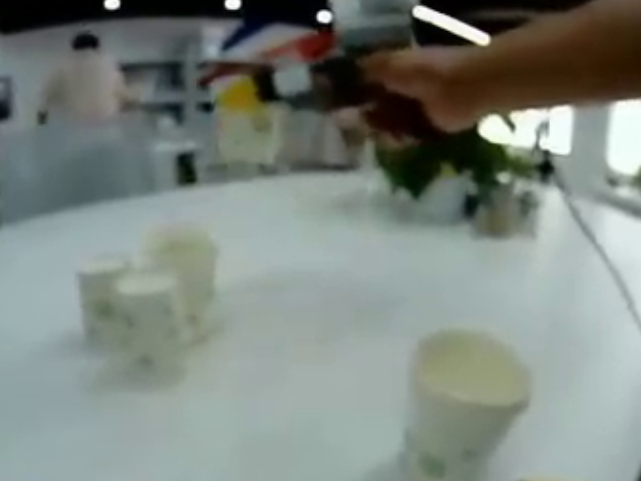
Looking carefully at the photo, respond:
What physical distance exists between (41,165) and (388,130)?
3.297ft

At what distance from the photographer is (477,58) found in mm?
264

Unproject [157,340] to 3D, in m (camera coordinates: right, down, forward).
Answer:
(-0.127, 0.076, 0.293)

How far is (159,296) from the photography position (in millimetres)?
289

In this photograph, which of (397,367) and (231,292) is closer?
(397,367)

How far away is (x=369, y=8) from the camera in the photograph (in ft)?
0.990

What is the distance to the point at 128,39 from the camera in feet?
14.278

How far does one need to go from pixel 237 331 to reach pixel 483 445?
274 millimetres

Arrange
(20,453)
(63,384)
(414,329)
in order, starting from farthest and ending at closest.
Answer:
1. (414,329)
2. (63,384)
3. (20,453)

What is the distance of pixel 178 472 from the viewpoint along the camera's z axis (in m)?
0.219

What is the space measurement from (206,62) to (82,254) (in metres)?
5.209

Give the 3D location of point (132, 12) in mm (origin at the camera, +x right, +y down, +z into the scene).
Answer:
(-2249, -3096, 4282)

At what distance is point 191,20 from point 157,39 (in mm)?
562

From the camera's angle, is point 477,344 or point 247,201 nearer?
point 477,344

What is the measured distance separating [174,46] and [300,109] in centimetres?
537.1

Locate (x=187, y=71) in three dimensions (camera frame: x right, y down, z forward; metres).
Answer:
(-1.665, -2.325, 4.920)

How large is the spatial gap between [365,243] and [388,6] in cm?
45.3

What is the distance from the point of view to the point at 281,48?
558.2 centimetres

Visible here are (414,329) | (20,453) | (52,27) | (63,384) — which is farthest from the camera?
(52,27)

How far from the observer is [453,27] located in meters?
5.120

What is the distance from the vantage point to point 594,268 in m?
0.691

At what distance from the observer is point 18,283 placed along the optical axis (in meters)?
0.498

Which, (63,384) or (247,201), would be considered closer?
(63,384)
